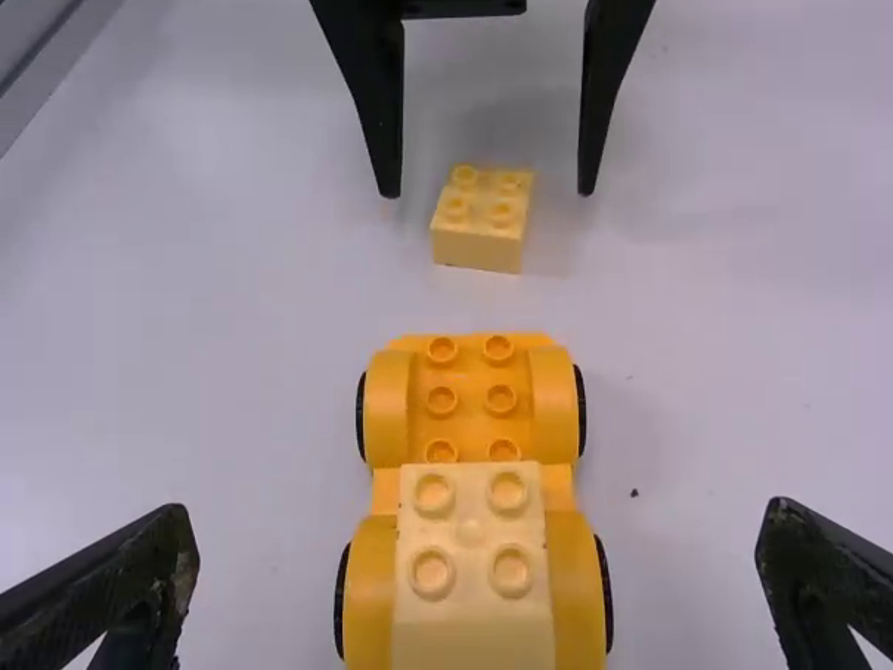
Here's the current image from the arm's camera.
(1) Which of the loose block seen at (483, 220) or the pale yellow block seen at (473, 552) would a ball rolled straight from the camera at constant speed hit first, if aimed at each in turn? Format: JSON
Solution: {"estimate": "the pale yellow block"}
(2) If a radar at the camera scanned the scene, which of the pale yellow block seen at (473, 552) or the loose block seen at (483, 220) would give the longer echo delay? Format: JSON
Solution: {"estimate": "the loose block"}
